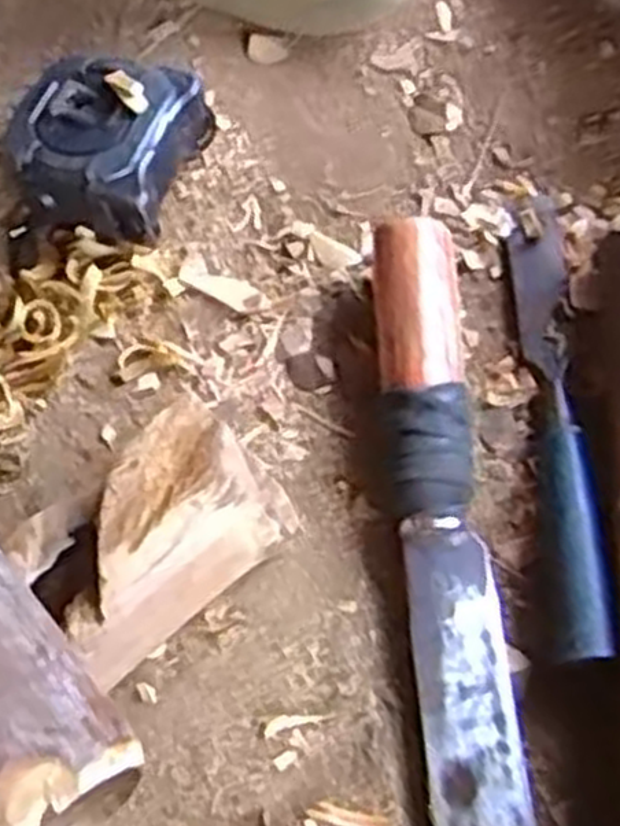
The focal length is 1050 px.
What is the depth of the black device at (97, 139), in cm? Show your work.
Edge pixels: (3, 139), (214, 139)
Actual size ≈ 10.0 cm
Apparent size = 214 - 3 = 211 px
Distance = focal length * actual size / apparent size = 1050 * 10.0 / 211 = 49.8 cm
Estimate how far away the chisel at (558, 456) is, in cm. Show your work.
Edge pixels: (534, 198), (586, 663)
Actual size ≈ 20.3 cm
Apparent size = sqrt((586 - 534)^2 + (663 - 198)^2) = 468 px
Distance = focal length * actual size / apparent size = 1050 * 20.3 / 468 = 45.5 cm
